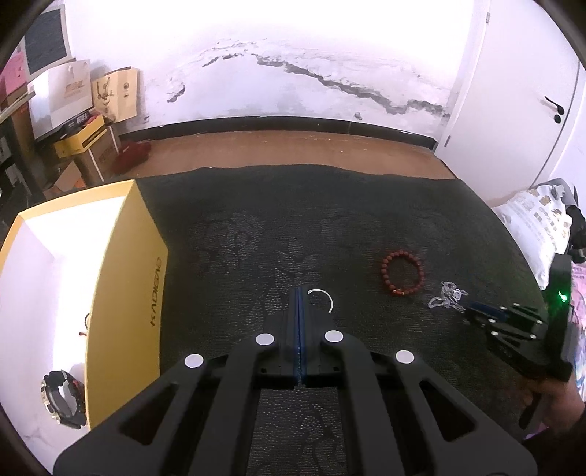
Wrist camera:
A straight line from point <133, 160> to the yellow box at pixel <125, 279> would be 1323 millimetres long.
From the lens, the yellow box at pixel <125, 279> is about 134 millimetres away.
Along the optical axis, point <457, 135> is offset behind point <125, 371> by 1138 millimetres.
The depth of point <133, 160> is 1036 millimetres.
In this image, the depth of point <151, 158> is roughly 1117 millimetres.
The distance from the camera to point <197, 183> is 323 millimetres.
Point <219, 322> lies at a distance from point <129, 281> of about 95 millimetres.
